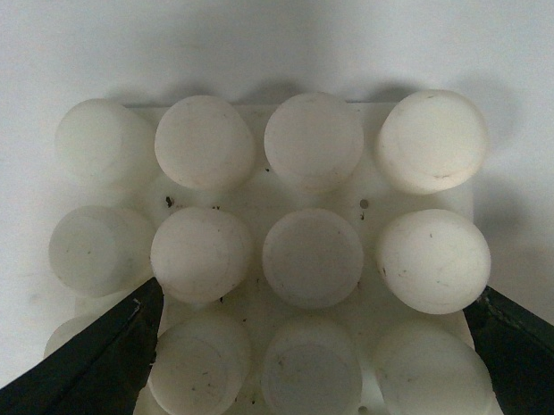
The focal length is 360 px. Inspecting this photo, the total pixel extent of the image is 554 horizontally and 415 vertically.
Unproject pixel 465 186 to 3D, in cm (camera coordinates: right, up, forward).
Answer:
(5.3, 0.6, 10.1)

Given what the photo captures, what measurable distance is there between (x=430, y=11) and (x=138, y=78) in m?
0.099

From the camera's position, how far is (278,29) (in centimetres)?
11.8

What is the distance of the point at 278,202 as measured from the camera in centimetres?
10.4

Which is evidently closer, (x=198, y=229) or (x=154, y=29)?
(x=198, y=229)

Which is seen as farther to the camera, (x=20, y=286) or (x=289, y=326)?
(x=20, y=286)

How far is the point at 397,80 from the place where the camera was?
11.0 centimetres

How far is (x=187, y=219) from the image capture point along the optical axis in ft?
0.296

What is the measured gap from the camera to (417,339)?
0.087 meters

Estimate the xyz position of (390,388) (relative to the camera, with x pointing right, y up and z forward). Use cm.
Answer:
(2.7, -4.3, 8.3)

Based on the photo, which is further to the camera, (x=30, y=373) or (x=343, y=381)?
(x=343, y=381)

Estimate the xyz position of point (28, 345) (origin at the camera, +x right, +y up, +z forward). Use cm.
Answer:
(-8.7, -4.9, 12.3)

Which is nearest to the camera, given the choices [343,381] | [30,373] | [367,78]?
[30,373]

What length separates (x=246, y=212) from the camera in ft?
0.344

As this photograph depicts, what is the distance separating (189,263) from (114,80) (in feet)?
0.258

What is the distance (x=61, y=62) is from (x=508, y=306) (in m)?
0.162

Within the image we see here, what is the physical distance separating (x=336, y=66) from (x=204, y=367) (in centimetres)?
9.6

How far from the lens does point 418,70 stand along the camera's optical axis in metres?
0.109

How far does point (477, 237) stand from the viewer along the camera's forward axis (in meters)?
0.081

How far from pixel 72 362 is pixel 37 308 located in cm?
7.4

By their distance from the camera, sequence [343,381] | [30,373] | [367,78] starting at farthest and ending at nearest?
1. [367,78]
2. [343,381]
3. [30,373]

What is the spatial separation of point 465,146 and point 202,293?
0.237ft

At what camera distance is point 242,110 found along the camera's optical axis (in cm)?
10.5
